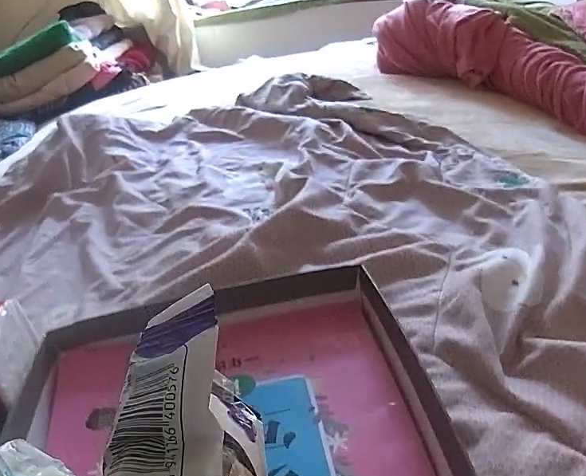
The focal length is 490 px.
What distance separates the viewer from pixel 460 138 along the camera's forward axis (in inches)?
25.03

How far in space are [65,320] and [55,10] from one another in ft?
8.739

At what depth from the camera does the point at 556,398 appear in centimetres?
23.3

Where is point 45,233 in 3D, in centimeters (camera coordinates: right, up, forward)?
(-29.6, 1.8, 55.0)

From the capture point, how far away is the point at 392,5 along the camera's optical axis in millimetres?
2825

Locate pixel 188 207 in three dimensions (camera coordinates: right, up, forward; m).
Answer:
(-0.113, 0.035, 0.536)

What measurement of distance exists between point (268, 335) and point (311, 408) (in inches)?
2.76

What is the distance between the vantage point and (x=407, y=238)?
0.410 metres

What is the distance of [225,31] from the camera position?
2.775 metres

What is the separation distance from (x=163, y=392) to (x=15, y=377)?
0.216 metres

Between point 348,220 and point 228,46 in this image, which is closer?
point 348,220

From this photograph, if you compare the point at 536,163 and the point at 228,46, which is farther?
the point at 228,46

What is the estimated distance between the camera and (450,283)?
0.330 m

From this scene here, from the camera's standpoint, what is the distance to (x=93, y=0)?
7.841 ft

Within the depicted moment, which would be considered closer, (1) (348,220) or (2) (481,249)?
(2) (481,249)

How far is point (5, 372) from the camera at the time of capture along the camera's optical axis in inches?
9.77

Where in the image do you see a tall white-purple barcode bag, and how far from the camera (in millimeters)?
[157, 469], 88 millimeters

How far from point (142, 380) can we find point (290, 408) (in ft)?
0.543
